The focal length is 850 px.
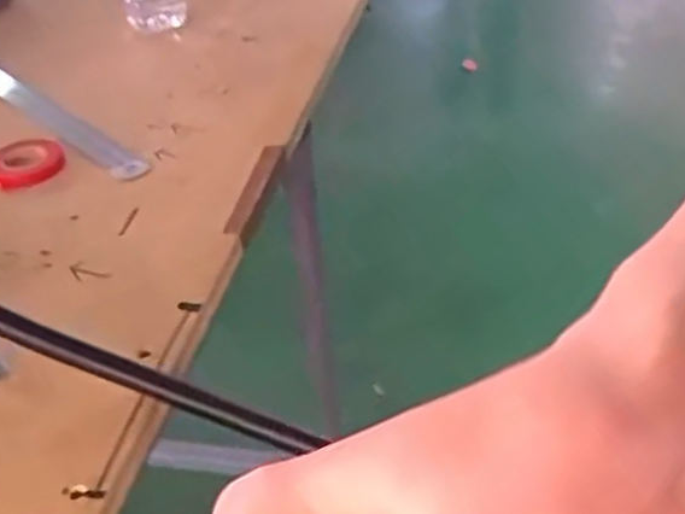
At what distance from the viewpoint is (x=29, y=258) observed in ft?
1.886

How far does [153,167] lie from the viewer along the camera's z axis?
25.76 inches

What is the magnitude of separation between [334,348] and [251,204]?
144.0 centimetres

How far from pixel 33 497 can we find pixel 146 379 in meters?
0.078

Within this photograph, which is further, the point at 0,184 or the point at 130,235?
the point at 0,184

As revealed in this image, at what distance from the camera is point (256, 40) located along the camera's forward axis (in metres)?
0.869

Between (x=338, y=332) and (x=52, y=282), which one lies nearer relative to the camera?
(x=52, y=282)

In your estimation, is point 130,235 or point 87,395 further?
point 130,235

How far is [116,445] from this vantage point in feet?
1.415

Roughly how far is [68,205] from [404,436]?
0.512m

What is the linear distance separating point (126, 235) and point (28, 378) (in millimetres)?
142

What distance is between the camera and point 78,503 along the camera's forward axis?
0.405 metres

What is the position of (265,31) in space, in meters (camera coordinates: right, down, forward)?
(-0.079, -0.232, 0.873)

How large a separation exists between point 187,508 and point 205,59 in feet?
1.858

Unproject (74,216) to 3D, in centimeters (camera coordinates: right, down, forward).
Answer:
(-19.4, -2.9, 61.1)

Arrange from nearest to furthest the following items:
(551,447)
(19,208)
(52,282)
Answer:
1. (551,447)
2. (52,282)
3. (19,208)

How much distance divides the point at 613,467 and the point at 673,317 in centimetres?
4.1

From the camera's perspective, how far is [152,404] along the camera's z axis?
1.486ft

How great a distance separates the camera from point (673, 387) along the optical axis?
0.167m

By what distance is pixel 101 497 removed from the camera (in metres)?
0.408

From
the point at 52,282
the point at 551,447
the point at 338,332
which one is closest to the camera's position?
the point at 551,447

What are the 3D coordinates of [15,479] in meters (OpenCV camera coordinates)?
(-0.161, 0.109, 0.417)

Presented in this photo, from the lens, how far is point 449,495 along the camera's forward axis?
15.1 centimetres
